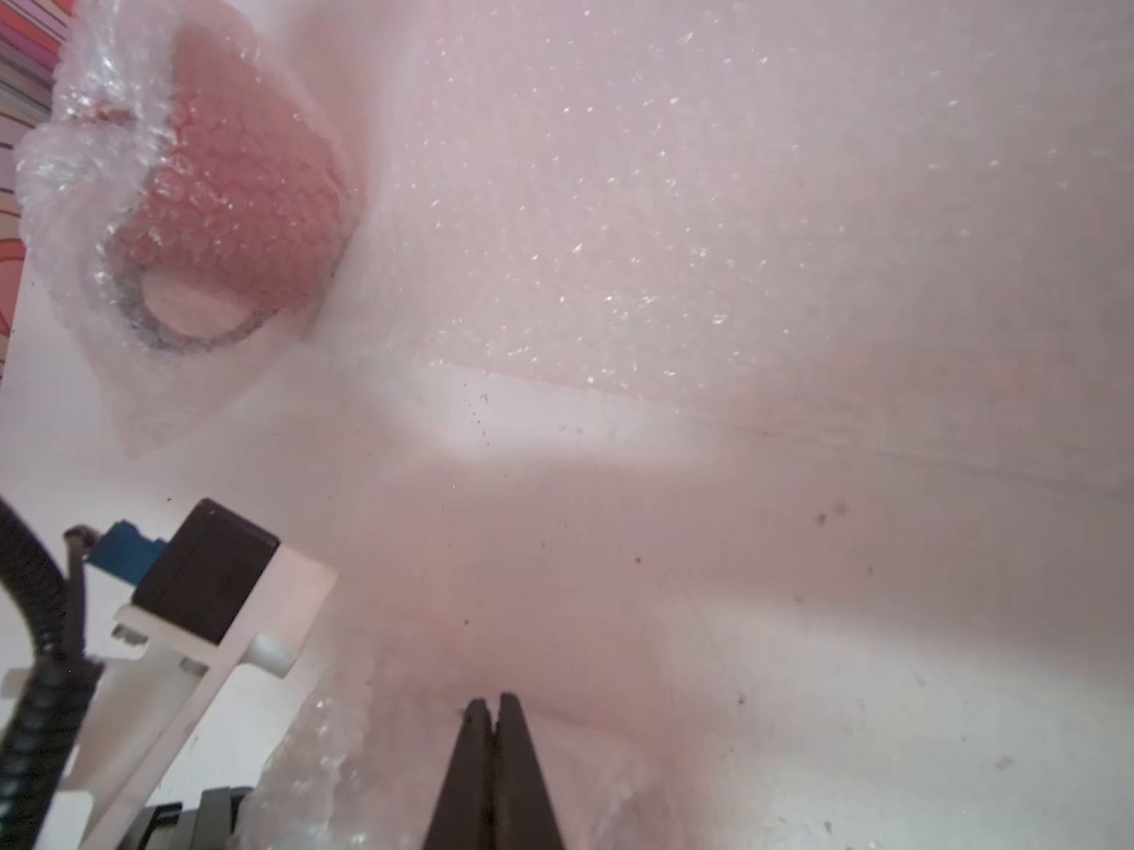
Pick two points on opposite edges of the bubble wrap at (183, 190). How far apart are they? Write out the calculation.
Physical span ~ 12.3 cm
Edges: (37, 268), (323, 117)
Apparent span = sqrt((323 - 37)**2 + (268 - 117)**2) = 323 px
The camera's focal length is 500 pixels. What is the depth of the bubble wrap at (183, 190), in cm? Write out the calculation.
Distance from the camera = focal length * physical span / apparent span = 500 * 12.3 / 323 = 19.0 cm
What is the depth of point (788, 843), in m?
0.137
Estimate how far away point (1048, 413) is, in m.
0.124
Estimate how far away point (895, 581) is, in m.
0.134
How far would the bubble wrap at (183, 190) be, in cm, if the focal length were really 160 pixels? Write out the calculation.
Distance from the camera = focal length * physical span / apparent span = 160 * 12.3 / 323 = 6.1 cm
